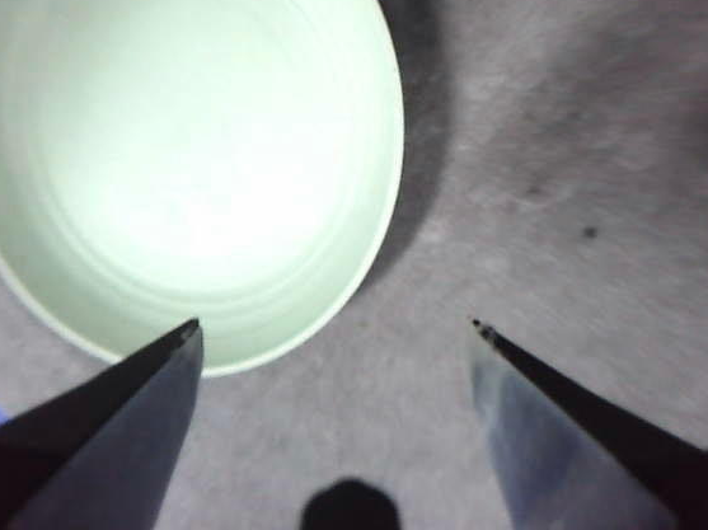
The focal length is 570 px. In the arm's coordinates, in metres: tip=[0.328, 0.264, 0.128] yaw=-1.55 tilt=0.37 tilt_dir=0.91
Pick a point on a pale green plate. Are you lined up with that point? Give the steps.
Pale green plate: pixel (169, 136)
Where the gripper would land: (422, 264)
Gap right in the picture ≈ -0.108 m
Gap up in the picture ≈ 0.048 m
Picture right, in the arm's axes = (cos(yaw), sin(yaw)) = (cos(-1.55), sin(-1.55)) = (0.021, -1.000)
Picture up, in the arm's axes = (-sin(yaw), cos(yaw)) = (1.000, 0.021)
Move = gap right × picture right + gap up × picture up = -0.108 × (0.021, -1.000) + 0.048 × (1.000, 0.021) = (0.046, 0.109) m
Target = tip + move = (0.328, 0.264) + (0.046, 0.109) = (0.374, 0.373) m
Length of the move = √(0.046² + 0.109²) = 0.118 m
Lined up (within 0.02 m)? 0.118 ≥ 0.02, so no
